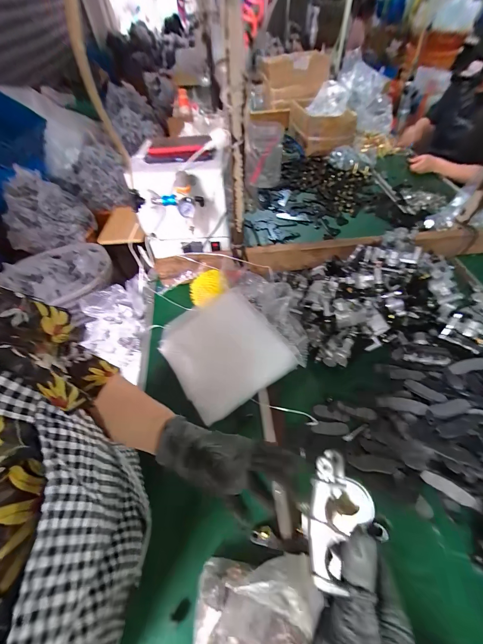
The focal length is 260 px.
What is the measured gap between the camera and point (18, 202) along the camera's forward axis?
5.274ft

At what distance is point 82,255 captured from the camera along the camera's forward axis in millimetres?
1619

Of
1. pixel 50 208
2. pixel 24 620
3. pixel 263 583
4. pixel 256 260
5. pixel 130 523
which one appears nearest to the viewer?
pixel 24 620

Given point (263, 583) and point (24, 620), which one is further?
point (263, 583)

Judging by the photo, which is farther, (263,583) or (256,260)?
(256,260)

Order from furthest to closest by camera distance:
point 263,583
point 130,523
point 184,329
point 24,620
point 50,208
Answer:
point 50,208, point 184,329, point 263,583, point 130,523, point 24,620

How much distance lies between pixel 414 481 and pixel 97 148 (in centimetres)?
256.5

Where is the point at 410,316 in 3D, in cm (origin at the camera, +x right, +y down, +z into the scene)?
(39.8, -1.3, 61.9)

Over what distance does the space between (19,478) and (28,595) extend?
65 mm

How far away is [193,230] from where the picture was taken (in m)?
0.695

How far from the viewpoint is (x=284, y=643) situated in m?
0.306

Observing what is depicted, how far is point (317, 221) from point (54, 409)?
95.1 centimetres

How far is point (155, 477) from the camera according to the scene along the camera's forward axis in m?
0.451

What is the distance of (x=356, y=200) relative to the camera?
1.000 metres

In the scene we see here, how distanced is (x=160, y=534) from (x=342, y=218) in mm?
1019

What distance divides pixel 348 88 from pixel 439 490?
171.5 cm

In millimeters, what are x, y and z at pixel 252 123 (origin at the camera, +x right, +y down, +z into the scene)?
(23, -394, 520)

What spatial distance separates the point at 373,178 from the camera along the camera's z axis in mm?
1122

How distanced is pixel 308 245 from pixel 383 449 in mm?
507

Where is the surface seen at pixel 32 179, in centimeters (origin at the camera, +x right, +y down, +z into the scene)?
(-126.3, -86.4, 158.6)

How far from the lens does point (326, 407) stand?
0.539m

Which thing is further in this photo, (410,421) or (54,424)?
(410,421)

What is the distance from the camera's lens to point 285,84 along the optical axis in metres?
1.402
